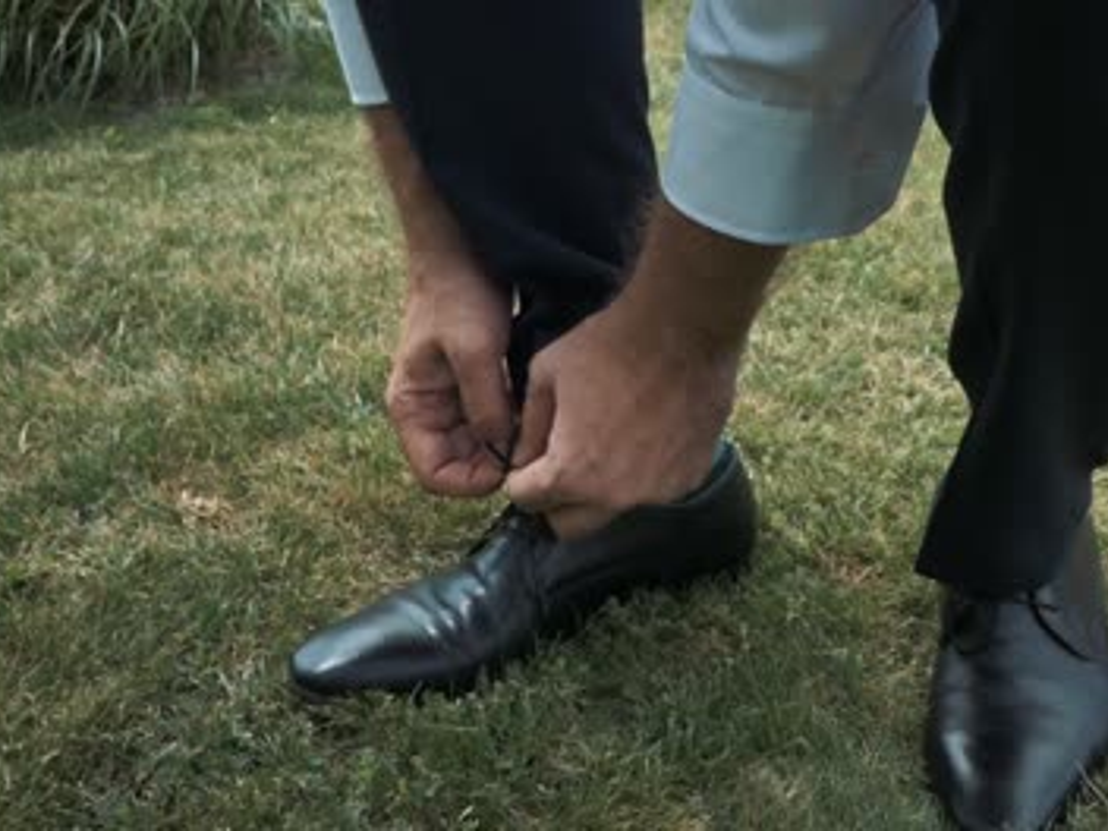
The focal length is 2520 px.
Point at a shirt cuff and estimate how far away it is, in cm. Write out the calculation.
Position in the image: (785, 162)
Edges: (665, 162), (908, 162)
Apparent size = 908 - 665 = 243 px
Actual size: about 11.8 cm
Distance from the camera = focal length * actual size / apparent size = 2520 * 11.8 / 243 = 122.4 cm
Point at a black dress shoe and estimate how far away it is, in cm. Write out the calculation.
Position in the image: (530, 593)
Edges: (294, 681), (753, 502)
Apparent size = sqrt((753 - 294)^2 + (681 - 502)^2) = 493 px
Actual size: about 29.3 cm
Distance from the camera = focal length * actual size / apparent size = 2520 * 29.3 / 493 = 149.8 cm
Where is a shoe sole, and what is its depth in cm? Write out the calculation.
Position in the image: (542, 637)
Edges: (303, 703), (750, 558)
Apparent size = sqrt((750 - 303)^2 + (703 - 558)^2) = 470 px
Actual size: about 28.5 cm
Distance from the camera = focal length * actual size / apparent size = 2520 * 28.5 / 470 = 152.8 cm
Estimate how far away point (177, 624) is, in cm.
152.8
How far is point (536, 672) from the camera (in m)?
1.491
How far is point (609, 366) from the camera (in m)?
1.299
